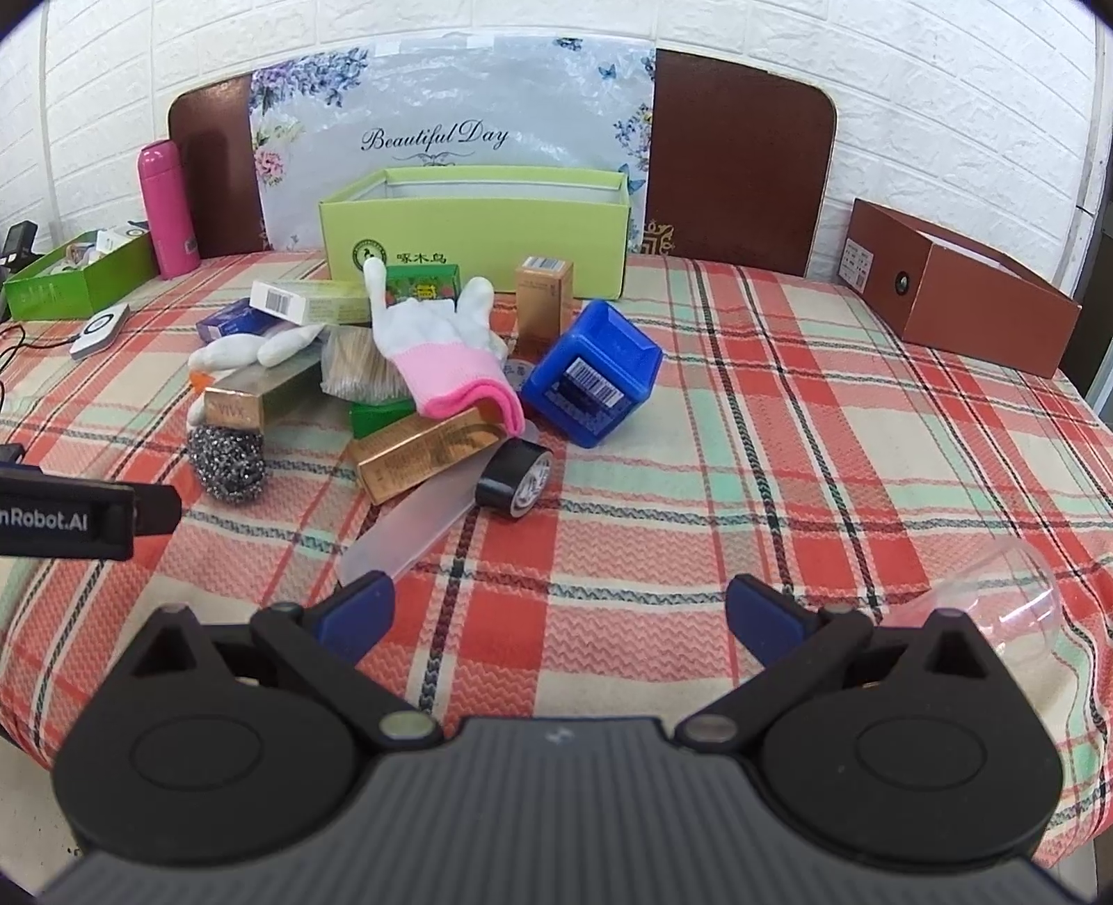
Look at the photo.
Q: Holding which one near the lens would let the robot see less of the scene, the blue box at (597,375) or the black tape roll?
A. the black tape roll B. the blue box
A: B.
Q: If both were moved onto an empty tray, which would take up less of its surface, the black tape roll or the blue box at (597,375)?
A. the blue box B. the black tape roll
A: B.
